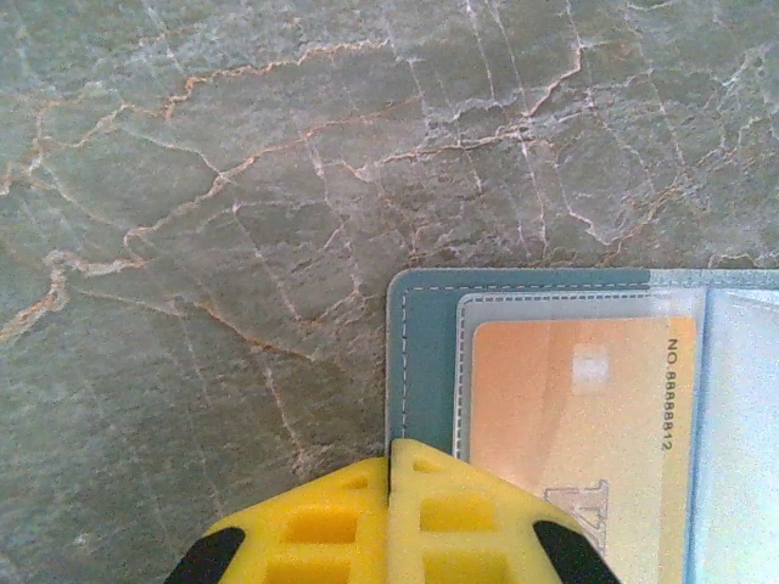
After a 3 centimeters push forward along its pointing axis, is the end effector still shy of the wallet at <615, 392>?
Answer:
no
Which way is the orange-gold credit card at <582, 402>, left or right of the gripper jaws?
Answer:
right
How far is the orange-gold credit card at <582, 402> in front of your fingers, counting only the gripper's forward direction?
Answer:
roughly 13 millimeters
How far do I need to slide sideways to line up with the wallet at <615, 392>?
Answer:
49 millimeters to the right
